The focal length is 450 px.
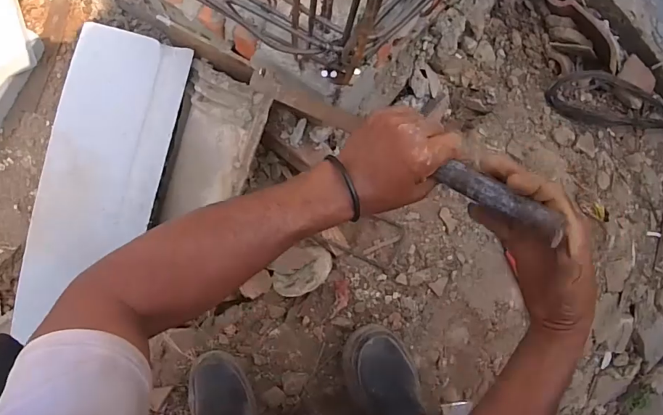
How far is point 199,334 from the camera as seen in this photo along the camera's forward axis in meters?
0.694

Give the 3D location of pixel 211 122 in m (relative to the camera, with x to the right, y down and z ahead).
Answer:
(-0.192, -0.138, 0.693)

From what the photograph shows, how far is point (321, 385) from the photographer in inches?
26.17

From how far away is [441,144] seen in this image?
37.1cm

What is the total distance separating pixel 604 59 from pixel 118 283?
91.2cm

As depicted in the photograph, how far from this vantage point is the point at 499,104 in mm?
795

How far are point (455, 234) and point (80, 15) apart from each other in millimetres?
817

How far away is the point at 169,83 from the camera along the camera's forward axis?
67.5cm

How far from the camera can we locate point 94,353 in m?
0.239

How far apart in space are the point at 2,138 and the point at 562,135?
1.045 meters

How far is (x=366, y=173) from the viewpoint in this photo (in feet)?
1.266

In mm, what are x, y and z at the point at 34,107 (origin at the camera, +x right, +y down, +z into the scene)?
(-535, -179, 667)

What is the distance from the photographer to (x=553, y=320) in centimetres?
35.2

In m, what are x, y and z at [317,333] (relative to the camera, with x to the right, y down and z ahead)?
(-0.014, 0.198, 0.685)

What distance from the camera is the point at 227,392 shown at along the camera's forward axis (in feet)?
2.001
